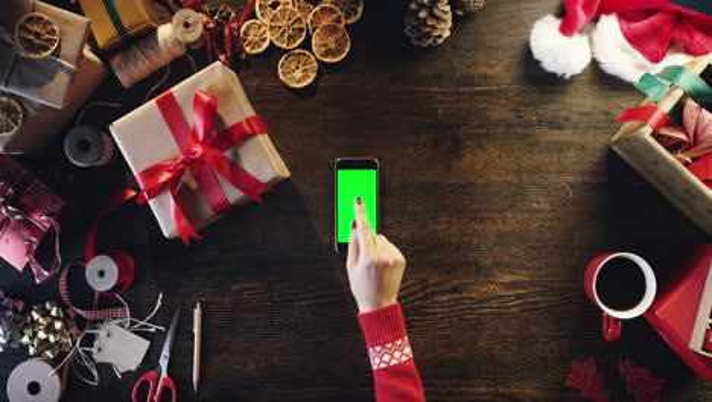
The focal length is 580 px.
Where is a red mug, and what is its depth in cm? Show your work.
Location: (610, 280)
Opposite edges: (616, 338), (623, 253)
Size in pixels = √((623 - 616)² + (338 - 253)²) = 85 px
Actual size ≈ 12.1 cm
Depth = focal length × actual size / size in pixels = 580 × 12.1 / 85 = 82.6 cm
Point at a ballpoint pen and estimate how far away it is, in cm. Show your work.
Location: (197, 344)
Opposite edges: (195, 390), (198, 303)
Size in pixels = √((198 - 195)² + (390 - 303)²) = 87 px
Actual size ≈ 12.9 cm
Depth = focal length × actual size / size in pixels = 580 × 12.9 / 87 = 86.0 cm
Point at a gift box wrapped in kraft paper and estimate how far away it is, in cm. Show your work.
Location: (198, 151)
Opposite edges: (160, 226), (236, 76)
Size in pixels = √((236 - 160)² + (226 - 76)²) = 168 px
Actual size ≈ 22.7 cm
Depth = focal length × actual size / size in pixels = 580 × 22.7 / 168 = 78.4 cm
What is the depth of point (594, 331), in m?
0.868
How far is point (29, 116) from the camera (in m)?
0.787
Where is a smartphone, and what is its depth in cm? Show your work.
Location: (347, 194)
Opposite edges: (343, 253), (362, 159)
Size in pixels = √((362 - 343)² + (253 - 159)²) = 96 px
Actual size ≈ 14.2 cm
Depth = focal length × actual size / size in pixels = 580 × 14.2 / 96 = 85.8 cm
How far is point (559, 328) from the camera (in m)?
0.870
